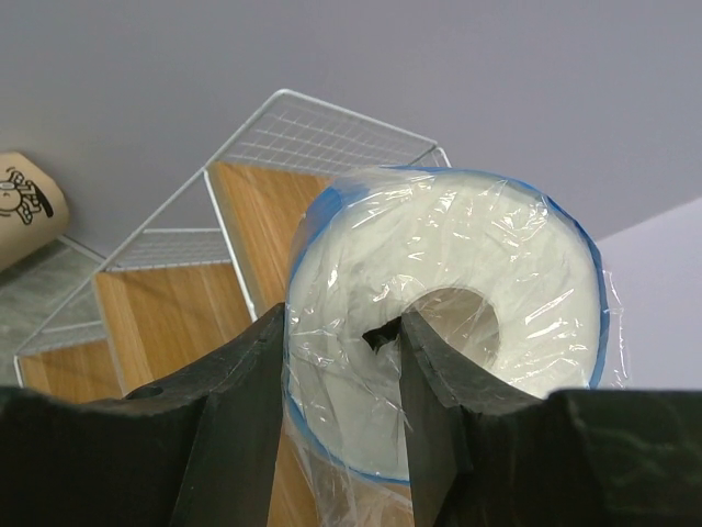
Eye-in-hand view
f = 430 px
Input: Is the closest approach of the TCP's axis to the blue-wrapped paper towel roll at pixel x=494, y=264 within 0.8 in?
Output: no
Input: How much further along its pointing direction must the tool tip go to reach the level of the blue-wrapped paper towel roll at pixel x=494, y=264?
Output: 0.3 in
